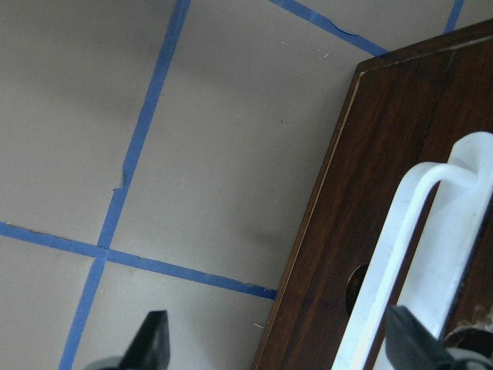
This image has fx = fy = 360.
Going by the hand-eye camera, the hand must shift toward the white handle up.
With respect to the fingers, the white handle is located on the right.
